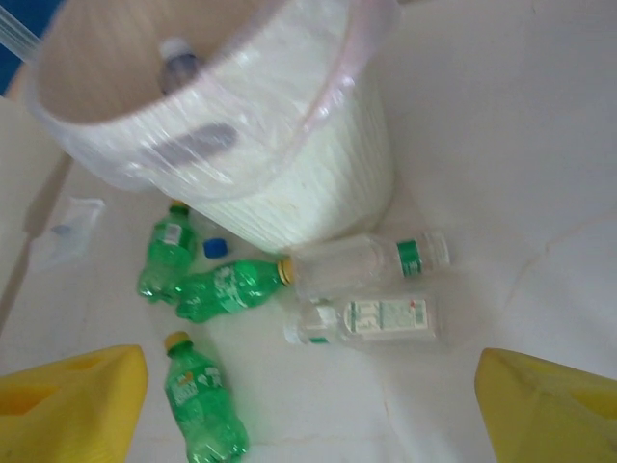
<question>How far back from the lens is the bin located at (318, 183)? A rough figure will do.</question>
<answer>Roughly 33 centimetres</answer>
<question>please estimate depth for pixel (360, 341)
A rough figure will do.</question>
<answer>Roughly 36 centimetres</answer>
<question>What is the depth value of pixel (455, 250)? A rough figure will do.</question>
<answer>Roughly 41 centimetres</answer>
